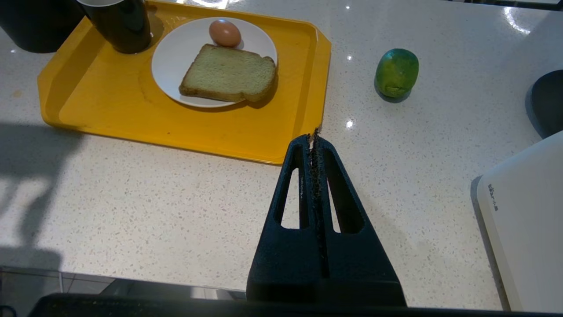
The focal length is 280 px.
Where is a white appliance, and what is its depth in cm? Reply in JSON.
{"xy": [520, 186], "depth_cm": 30.0}
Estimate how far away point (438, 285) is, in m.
0.336
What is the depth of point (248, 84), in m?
0.416
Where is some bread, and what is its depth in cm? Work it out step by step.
Position in the image: (229, 75)
Edge pixels: (188, 68), (274, 80)
Size in pixels = √((274 − 188)² + (80 − 68)²) = 87 px
Actual size ≈ 13.8 cm
Distance = focal length × actual size ÷ size in pixels = 280 × 13.8 ÷ 87 = 44.4 cm
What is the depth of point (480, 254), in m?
0.355
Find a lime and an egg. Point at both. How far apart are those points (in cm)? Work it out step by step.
Lime: at (397, 66), depth ≈ 41.6 cm
Egg: at (223, 31), depth ≈ 46.2 cm
Gap in the image plane ≈ 27.8 cm
Depth gap = 46.2 − 41.6 = 4.6 cm
Distance = √(gap in the image plane² + depth gap²) = √(27.8² + 4.6²) = 28.2 cm
